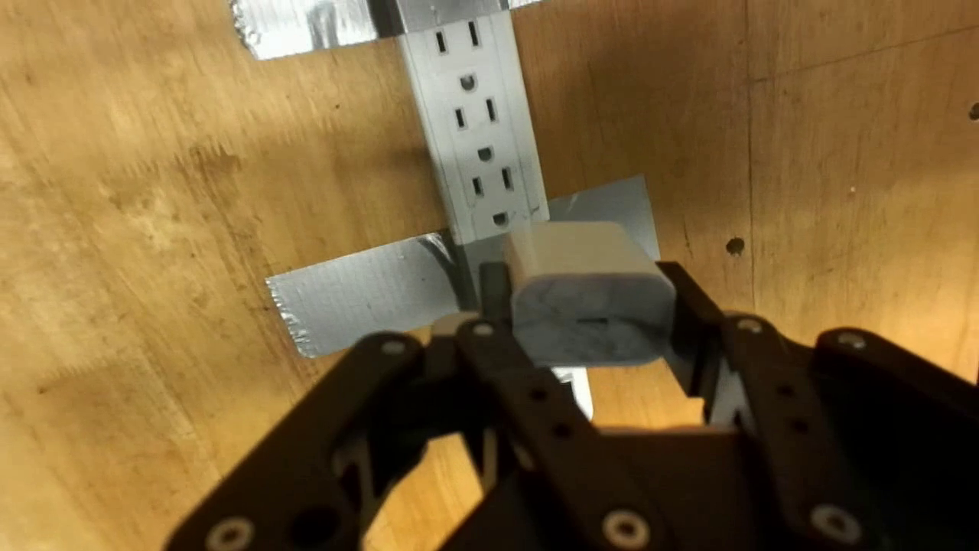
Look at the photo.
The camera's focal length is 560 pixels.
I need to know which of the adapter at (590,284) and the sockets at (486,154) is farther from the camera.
The sockets is the more distant one.
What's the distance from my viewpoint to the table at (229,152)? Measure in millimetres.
The depth is 246 millimetres.
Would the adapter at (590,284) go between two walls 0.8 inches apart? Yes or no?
no
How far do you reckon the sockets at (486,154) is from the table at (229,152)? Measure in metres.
Around 0.113 metres.
